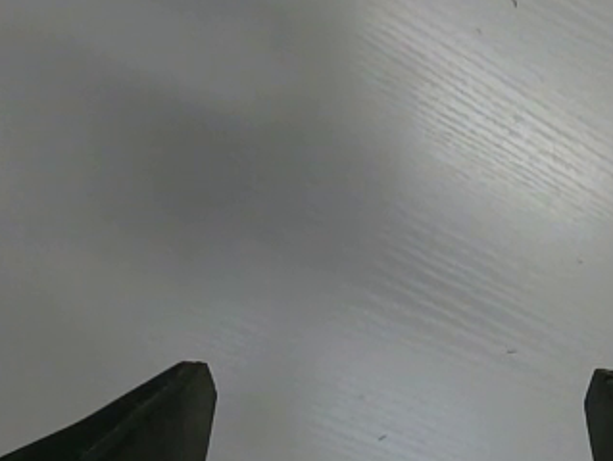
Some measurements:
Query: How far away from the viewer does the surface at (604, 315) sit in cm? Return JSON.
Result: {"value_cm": 31}
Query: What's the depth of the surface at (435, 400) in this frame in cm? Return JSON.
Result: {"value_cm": 32}
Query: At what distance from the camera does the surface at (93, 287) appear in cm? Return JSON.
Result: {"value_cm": 31}
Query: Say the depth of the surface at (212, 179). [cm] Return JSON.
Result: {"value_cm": 30}
